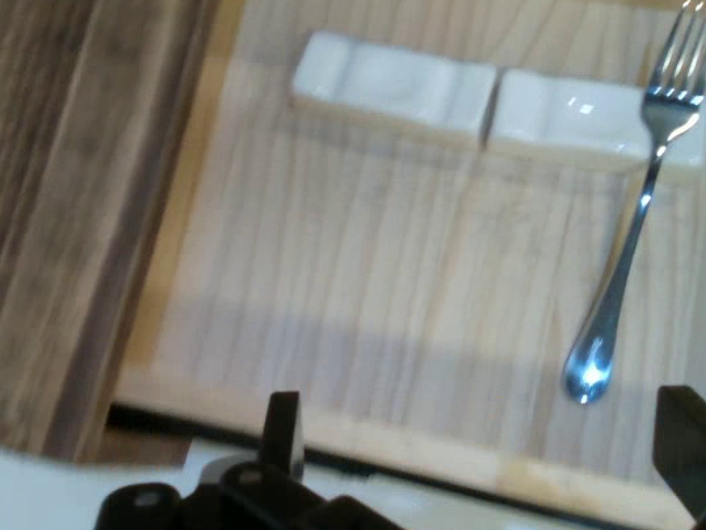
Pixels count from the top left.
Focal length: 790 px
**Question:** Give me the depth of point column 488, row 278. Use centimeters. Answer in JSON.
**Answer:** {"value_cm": 41.9}

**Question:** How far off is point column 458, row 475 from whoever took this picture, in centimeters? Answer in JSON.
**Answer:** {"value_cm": 30.6}

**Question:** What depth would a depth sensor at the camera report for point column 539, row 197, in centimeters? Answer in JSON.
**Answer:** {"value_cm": 42.6}

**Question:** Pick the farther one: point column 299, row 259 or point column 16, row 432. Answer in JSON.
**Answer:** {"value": "point column 299, row 259"}

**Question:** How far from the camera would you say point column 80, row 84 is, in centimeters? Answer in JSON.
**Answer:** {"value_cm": 34.4}

